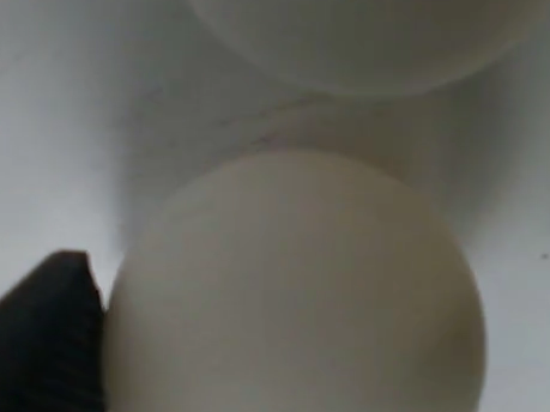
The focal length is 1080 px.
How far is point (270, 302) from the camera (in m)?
0.101
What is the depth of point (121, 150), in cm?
13.0
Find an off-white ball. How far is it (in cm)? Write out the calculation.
Position in the image: (294, 326)
Endpoints: (108, 314), (482, 314)
Size in pixels = 482 - 108 = 374 px
Real size ~ 3.8 cm
Distance from the camera = focal length * real size / size in pixels = 1080 * 3.8 / 374 = 11.0 cm
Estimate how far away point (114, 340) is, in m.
0.109
